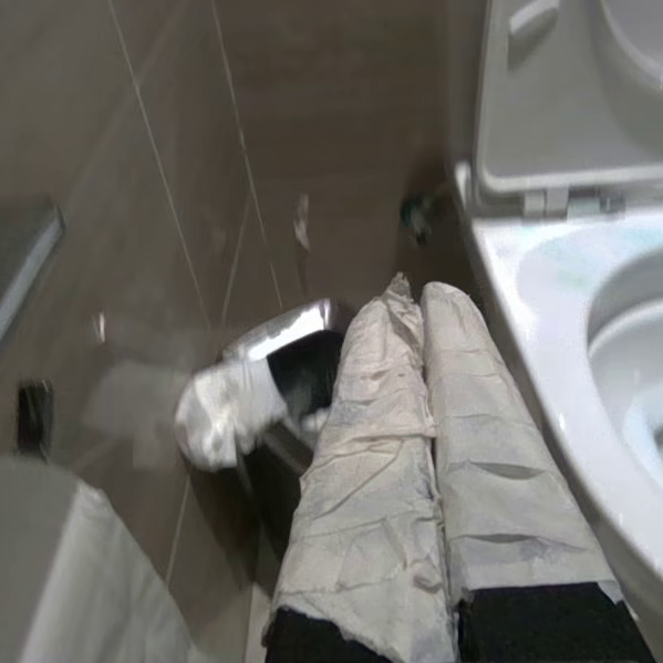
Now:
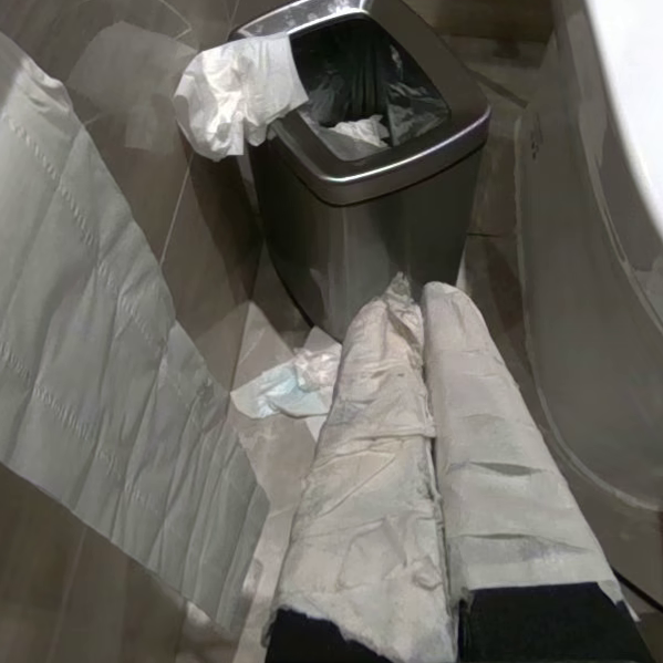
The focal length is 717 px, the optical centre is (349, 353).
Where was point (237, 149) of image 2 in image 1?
[231, 458]
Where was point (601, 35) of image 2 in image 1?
[518, 338]
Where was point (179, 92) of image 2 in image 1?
[178, 419]
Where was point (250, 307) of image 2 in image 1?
[254, 590]
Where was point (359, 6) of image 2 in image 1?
[323, 322]
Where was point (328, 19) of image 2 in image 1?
[298, 337]
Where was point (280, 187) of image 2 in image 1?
[271, 482]
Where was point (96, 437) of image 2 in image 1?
out of view
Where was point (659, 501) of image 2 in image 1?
out of view
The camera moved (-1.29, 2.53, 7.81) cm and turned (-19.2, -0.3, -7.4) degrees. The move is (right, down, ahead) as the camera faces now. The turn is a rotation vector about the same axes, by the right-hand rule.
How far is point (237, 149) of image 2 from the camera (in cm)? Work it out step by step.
Same point in image 1: (231, 458)
Lens distortion: small
With the camera's turn undone = (231, 458) rotated by (19.2, 0.3, 7.4) degrees = (237, 200)
Disparity in y = 200 − 149 = 51 px
Pixels from centre = 200 − 353 = -153 px
Depth = (focal length × move down − pixels from centre × move ahead) ÷ disparity = (717 × 2.53 − (-153) × 7.81) ÷ 51 = (1814.01 − (-1194.93)) ÷ 51 = 3008.94 ÷ 51 = 59.0 cm
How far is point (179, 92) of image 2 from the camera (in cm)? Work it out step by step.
Same point in image 1: (178, 419)
Lens distortion: small
With the camera's turn undone = (178, 419) rotated by (19.2, 0.3, 7.4) degrees = (185, 152)
Disparity in y = 152 − 92 = 60 px
Pixels from centre = 152 − 353 = -201 px
Depth = (focal length × move down − pixels from centre × move ahead) ÷ disparity = (717 × 2.53 − (-201) × 7.81) ÷ 60 = (1814.01 − (-1569.81)) ÷ 60 = 3383.82 ÷ 60 = 56.4 cm
